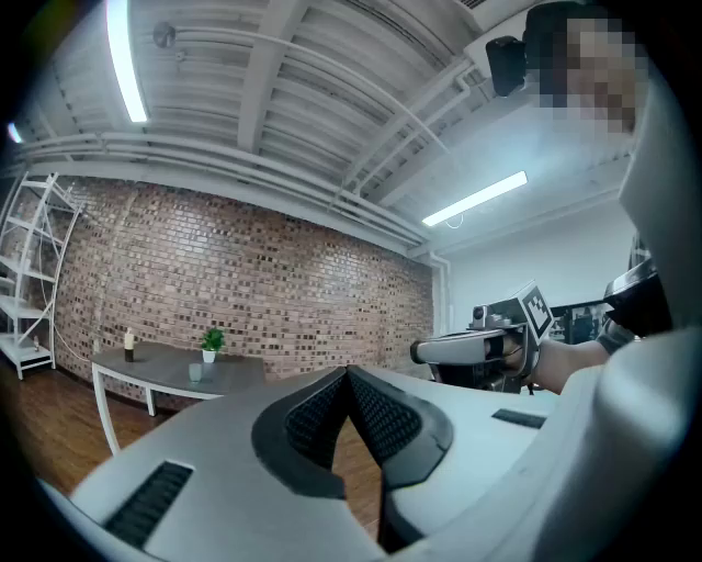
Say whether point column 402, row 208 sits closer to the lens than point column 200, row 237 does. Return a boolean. false
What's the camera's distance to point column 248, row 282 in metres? 1.51
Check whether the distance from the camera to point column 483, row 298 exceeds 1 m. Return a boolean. true
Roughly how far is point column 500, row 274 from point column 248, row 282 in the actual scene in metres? 3.37
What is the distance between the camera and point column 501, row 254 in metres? 2.05
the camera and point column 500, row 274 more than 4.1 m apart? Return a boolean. false
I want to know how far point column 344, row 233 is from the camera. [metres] 2.22
